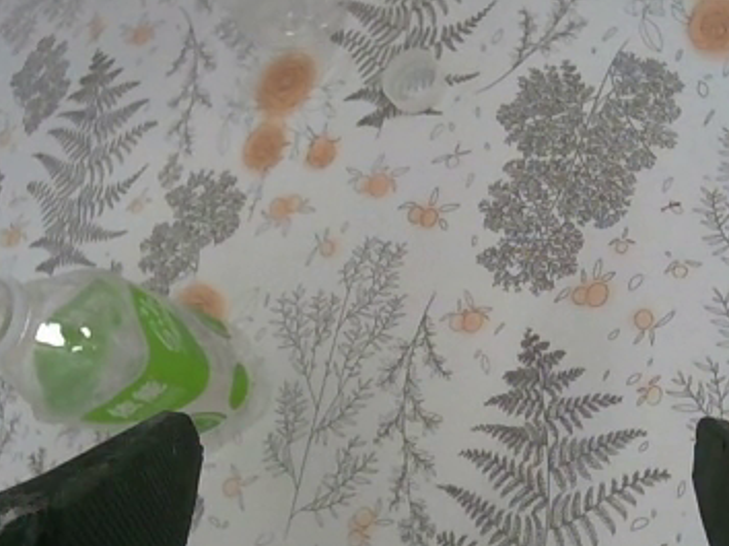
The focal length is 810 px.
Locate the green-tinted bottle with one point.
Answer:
(103,355)

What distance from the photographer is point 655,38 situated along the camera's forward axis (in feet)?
1.27

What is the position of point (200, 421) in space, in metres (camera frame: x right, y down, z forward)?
(-0.078, 0.071, 0.388)

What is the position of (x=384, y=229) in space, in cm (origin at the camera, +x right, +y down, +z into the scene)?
(1.1, -2.2, 42.1)

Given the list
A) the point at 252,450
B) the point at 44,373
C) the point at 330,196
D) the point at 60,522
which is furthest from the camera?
the point at 330,196

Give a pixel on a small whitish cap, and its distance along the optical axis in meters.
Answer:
(408, 83), 0.435 meters

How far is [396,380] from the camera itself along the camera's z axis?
390mm

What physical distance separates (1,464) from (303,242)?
0.23 m

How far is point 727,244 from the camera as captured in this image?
0.34 metres

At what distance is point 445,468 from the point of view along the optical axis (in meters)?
0.36

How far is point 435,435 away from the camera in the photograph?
0.37 m

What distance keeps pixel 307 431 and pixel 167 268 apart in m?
0.14

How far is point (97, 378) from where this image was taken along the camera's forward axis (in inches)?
12.90

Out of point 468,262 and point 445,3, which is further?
point 445,3

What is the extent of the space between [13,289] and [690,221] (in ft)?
0.92

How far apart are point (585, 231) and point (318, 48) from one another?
0.665ft

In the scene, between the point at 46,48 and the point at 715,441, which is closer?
the point at 715,441

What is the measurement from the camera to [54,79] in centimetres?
58.0

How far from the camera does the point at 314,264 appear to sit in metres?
0.43
